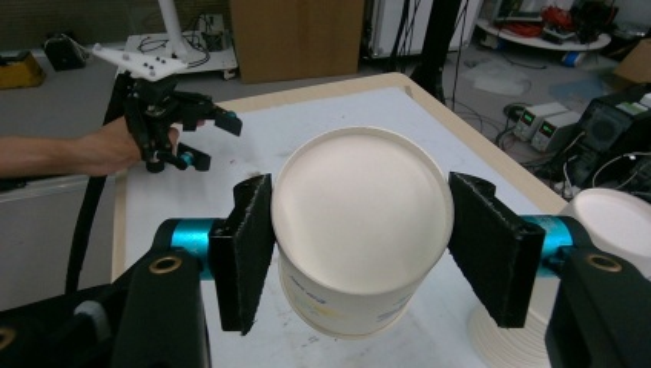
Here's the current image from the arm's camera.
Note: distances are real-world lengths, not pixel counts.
Find the distance between pixel (x=461, y=97) and pixel (x=74, y=215). 7 ft.
Of pixel (x=504, y=132) and the cup at pixel (x=358, y=223), which one is farther from the camera? Pixel (x=504, y=132).
Estimate the depth separation of pixel (x=195, y=45) relative to pixel (x=444, y=267). 6 ft.
hey which is further back, pixel (x=74, y=215) or pixel (x=461, y=97) Pixel (x=461, y=97).
Camera distance of pixel (x=206, y=22)? 7 ft.
Can you tell if pixel (x=238, y=308) is more than 0.14 ft away from the camera? Yes.
